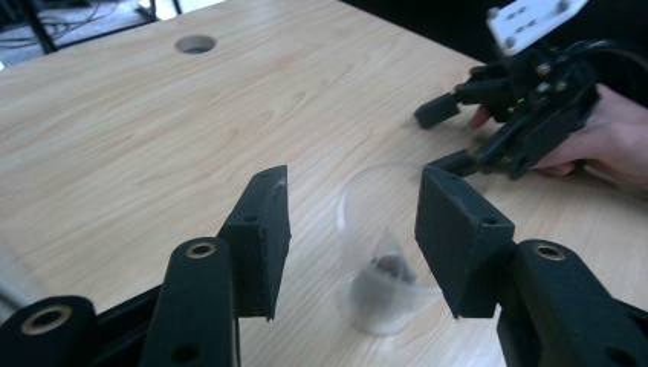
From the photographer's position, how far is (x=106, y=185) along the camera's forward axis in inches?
10.48

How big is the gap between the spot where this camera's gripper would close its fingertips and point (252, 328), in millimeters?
133

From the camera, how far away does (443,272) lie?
0.089 meters

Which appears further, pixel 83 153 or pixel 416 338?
pixel 83 153

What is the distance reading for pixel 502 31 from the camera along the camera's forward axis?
227 millimetres

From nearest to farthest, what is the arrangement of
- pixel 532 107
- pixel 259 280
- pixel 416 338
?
pixel 259 280
pixel 416 338
pixel 532 107

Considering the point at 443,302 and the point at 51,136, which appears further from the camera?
the point at 51,136

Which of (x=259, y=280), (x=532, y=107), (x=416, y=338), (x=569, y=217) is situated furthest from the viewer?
(x=569, y=217)

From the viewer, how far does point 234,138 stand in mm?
312

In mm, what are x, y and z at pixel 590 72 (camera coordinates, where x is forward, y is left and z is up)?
(227, -184, 77)

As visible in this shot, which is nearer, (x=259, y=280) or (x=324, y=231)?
(x=259, y=280)

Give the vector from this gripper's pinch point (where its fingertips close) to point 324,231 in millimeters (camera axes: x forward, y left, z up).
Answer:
(140, 9, -29)

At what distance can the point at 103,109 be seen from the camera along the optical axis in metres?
0.325

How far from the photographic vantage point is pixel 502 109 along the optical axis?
30.1 cm

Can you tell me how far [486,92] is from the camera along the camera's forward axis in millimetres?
290

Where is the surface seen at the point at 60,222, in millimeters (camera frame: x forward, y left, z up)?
(242, 194, -28)

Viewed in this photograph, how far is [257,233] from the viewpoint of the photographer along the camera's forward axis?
0.076 m

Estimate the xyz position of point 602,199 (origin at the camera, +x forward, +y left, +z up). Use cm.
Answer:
(29.5, -25.0, -1.4)

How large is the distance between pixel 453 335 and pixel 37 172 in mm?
341

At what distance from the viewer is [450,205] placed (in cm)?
8.7

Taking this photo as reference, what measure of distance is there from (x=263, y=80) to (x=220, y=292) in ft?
1.143

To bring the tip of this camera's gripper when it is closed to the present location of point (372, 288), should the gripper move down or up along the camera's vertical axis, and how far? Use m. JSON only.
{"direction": "down", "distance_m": 0.042}

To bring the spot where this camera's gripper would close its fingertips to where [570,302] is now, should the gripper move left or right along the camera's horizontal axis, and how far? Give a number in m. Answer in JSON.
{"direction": "right", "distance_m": 0.032}

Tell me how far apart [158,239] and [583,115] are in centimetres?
32.0

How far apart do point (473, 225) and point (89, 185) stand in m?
0.293

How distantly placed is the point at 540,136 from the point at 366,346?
7.43 inches

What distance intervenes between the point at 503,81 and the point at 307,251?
21.3 centimetres
